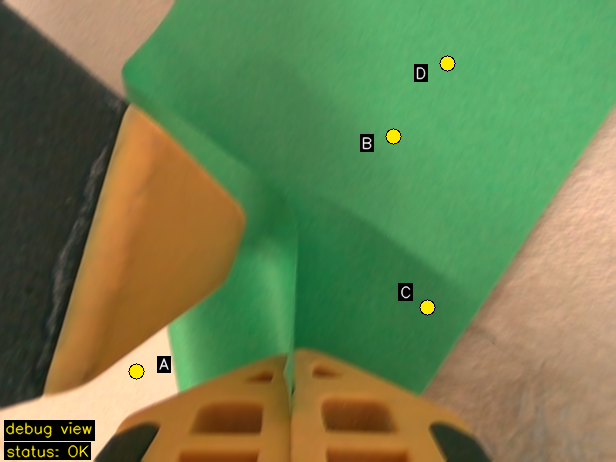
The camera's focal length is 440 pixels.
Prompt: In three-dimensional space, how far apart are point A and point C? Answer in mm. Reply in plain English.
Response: Best guess: 75 mm.

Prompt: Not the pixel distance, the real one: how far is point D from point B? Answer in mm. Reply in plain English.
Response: About 18 mm, straight-line.

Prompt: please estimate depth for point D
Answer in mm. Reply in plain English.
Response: 87 mm or so.

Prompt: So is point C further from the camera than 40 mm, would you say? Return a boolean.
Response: true

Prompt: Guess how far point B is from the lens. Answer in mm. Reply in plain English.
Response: About 90 mm.

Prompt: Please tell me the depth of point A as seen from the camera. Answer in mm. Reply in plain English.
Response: Somewhere near 112 mm.

